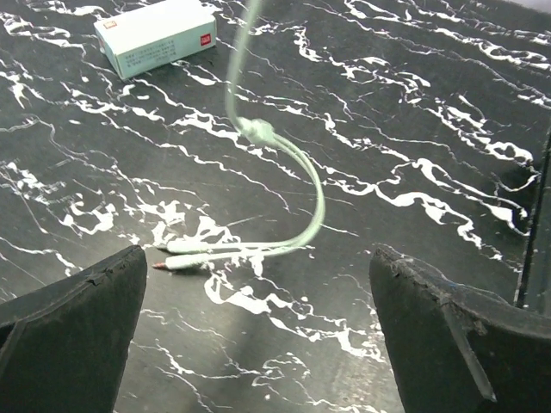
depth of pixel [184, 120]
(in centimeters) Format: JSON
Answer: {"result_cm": 36.0}
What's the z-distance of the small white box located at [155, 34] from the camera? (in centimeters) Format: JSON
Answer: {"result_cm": 37.2}
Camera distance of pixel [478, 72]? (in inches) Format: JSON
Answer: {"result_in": 17.0}
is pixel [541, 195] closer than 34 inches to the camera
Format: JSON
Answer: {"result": true}
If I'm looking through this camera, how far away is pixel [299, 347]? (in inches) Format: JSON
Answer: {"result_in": 10.3}
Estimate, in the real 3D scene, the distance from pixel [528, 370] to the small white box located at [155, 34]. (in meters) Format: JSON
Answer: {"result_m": 0.404}
